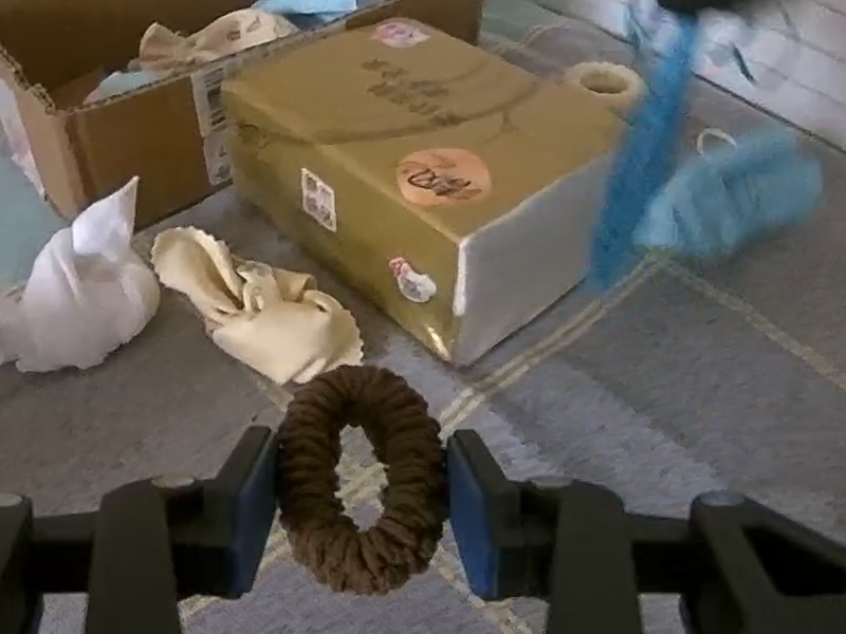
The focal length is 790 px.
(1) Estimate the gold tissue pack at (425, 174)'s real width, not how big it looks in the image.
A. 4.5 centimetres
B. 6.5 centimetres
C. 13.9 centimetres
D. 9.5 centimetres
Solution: C
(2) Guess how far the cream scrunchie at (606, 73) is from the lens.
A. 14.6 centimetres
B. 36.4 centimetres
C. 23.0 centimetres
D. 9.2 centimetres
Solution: B
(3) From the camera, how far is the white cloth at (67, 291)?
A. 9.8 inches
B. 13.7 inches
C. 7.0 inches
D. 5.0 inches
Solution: A
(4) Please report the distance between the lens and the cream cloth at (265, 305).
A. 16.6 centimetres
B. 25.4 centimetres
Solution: B
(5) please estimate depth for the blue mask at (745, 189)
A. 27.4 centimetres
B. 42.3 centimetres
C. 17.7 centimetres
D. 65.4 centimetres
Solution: A
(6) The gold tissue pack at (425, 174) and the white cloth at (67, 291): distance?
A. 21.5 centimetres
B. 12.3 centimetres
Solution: B
